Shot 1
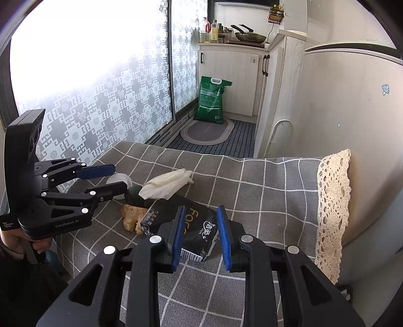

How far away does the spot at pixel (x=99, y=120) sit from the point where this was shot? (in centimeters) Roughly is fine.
50
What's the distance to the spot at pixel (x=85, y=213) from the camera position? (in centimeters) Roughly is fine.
11
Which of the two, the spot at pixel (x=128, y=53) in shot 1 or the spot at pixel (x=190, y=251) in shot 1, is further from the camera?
spot at pixel (x=128, y=53) in shot 1
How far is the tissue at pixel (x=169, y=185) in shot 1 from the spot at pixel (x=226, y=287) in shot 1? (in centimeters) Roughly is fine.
12
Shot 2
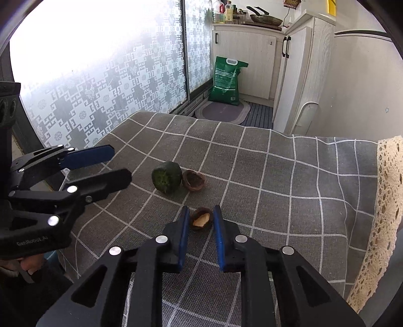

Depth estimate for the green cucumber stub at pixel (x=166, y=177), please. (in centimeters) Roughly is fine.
13
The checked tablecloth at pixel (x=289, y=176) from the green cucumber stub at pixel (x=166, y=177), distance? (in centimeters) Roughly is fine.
12
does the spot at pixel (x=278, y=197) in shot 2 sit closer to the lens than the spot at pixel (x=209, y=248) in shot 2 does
No
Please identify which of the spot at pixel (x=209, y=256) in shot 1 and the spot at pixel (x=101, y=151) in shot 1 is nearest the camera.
spot at pixel (x=209, y=256) in shot 1
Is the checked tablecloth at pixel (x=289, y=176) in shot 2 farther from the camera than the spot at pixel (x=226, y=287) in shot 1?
Yes
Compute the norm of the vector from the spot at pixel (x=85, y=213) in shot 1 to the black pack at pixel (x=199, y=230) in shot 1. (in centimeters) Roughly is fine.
11
